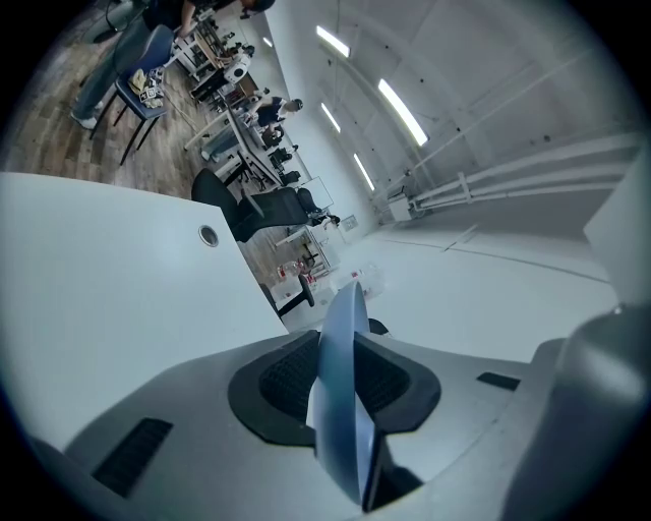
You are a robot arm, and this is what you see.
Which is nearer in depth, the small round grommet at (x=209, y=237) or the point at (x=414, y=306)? The small round grommet at (x=209, y=237) is closer.
